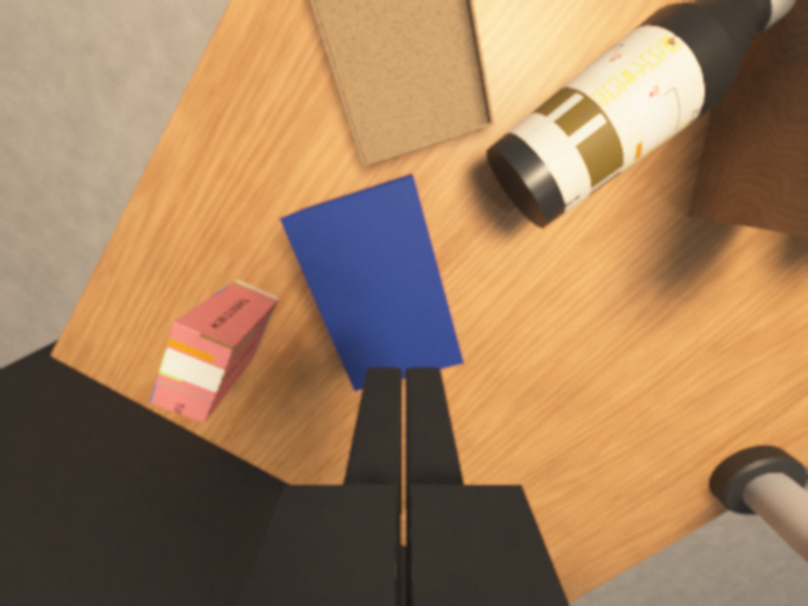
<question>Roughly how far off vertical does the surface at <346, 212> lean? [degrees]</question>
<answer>90°</answer>
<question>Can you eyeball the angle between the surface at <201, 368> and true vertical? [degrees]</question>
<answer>90°</answer>
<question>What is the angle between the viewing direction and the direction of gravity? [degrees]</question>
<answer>22°</answer>
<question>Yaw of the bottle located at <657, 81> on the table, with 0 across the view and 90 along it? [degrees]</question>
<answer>39°</answer>
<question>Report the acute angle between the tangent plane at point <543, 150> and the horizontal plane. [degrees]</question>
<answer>28°</answer>
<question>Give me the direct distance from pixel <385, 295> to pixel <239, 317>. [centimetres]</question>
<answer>11.3 cm</answer>
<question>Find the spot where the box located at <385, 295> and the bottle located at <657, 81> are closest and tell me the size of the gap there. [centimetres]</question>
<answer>5.4 cm</answer>
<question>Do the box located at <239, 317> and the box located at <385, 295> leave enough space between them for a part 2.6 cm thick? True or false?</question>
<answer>true</answer>
